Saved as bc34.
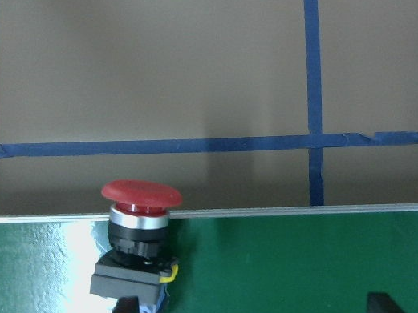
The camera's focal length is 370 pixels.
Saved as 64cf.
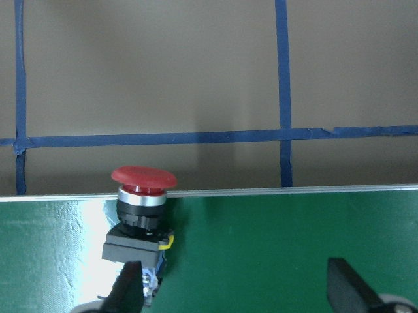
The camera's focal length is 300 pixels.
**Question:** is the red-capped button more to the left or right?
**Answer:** Left

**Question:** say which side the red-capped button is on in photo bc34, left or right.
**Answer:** Left

